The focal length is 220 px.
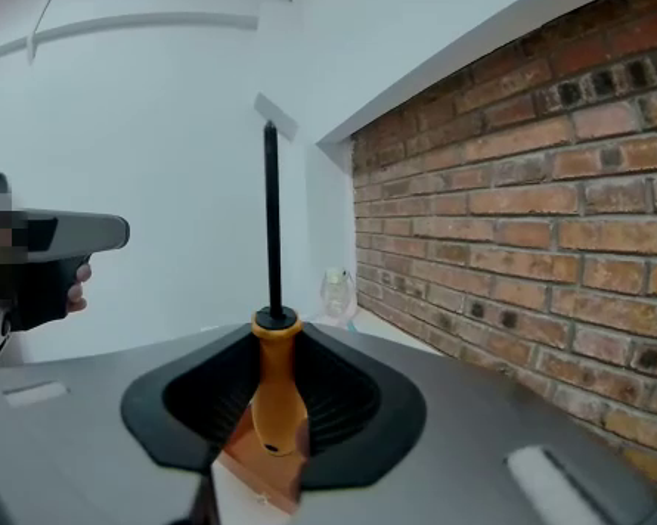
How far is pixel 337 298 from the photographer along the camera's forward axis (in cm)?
82.1

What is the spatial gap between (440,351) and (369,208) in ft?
1.683

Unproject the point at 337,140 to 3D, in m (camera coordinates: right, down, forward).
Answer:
(0.049, -0.467, 0.785)

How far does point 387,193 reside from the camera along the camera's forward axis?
71.5 centimetres

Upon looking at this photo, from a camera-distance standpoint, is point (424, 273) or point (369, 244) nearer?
point (424, 273)

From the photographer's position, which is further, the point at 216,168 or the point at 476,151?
the point at 216,168

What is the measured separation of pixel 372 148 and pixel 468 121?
366 millimetres

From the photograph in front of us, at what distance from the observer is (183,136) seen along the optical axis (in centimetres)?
66.1

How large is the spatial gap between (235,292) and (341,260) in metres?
0.453

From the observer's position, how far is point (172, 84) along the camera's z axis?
0.585m

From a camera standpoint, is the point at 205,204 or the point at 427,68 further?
the point at 205,204

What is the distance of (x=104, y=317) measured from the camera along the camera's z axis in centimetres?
62.7

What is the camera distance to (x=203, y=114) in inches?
26.67

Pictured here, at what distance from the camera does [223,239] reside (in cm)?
80.7

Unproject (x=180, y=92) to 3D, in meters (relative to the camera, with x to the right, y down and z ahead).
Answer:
(-0.595, -0.697, 0.612)

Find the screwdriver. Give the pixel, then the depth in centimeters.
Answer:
(278, 381), 10.6 centimeters

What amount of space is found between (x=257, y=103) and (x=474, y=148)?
2.631 feet

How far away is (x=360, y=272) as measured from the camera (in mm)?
917
